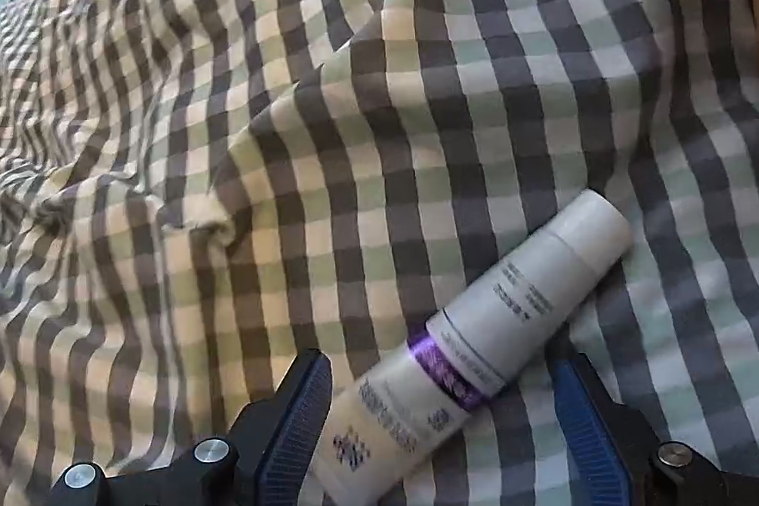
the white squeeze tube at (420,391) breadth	0.022 metres
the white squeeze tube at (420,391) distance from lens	0.102 metres
